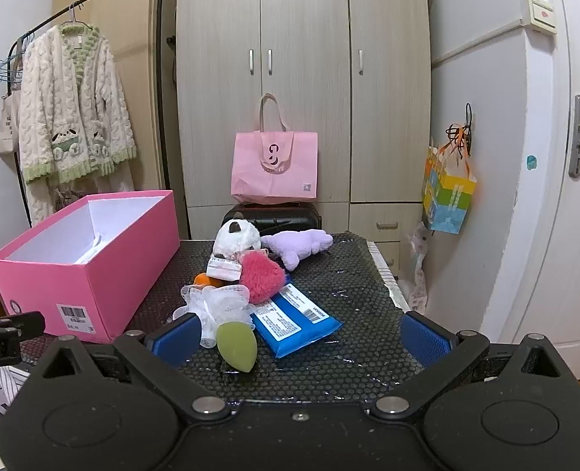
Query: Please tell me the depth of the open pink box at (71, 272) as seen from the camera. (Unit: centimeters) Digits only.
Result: 27.1
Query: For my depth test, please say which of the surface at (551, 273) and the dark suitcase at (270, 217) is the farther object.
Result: dark suitcase at (270, 217)
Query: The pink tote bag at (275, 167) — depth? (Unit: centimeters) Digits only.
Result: 111.5
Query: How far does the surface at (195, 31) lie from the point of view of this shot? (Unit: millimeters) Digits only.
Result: 1020
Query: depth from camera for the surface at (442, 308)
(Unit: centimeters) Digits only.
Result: 109.0
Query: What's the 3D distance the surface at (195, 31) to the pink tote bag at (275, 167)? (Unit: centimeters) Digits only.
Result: 68.1
